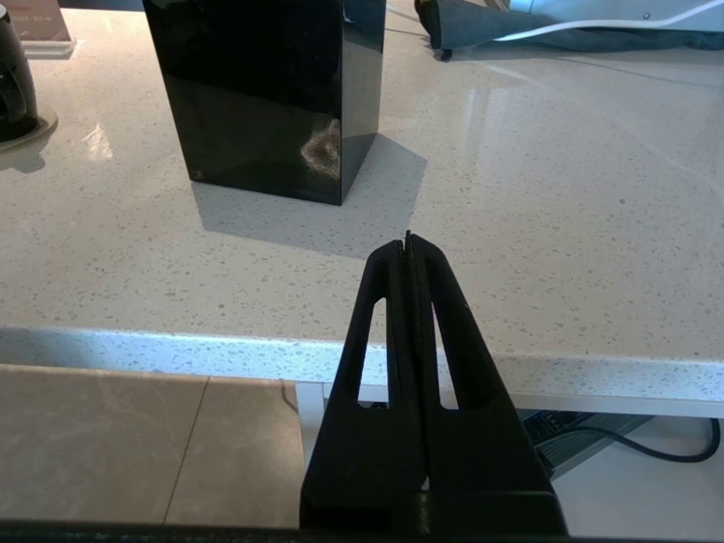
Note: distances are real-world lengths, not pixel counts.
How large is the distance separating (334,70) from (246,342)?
16.4cm

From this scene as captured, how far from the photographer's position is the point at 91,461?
107.4 cm

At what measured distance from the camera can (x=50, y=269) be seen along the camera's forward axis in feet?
1.010

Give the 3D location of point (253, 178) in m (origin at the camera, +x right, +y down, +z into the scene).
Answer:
(-0.080, -0.068, 0.352)

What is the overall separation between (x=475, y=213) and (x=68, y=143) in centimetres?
35.5

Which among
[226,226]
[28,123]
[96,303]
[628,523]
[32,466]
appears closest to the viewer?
[96,303]

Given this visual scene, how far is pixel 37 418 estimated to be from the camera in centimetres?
113.9

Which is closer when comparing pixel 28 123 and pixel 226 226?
pixel 226 226

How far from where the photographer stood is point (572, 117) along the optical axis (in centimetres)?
47.0

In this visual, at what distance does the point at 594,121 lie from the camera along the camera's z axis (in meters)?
0.465

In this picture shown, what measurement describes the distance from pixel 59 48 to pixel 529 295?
61.9 centimetres

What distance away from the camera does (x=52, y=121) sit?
1.446 feet

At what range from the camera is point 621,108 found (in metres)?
0.490

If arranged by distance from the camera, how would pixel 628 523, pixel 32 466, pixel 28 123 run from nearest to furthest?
1. pixel 28 123
2. pixel 628 523
3. pixel 32 466

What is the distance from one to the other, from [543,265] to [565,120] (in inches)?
8.89

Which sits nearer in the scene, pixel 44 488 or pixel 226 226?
pixel 226 226

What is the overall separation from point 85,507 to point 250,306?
1016mm

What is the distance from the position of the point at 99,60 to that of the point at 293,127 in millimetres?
392

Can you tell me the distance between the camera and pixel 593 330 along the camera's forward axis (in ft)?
0.882

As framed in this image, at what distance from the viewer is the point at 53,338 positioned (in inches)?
10.71

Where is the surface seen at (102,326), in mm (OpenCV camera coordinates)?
(-147, 31, 273)

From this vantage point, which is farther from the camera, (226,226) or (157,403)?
(157,403)

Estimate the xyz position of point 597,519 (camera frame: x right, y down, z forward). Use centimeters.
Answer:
(46.4, 48.9, 93.3)
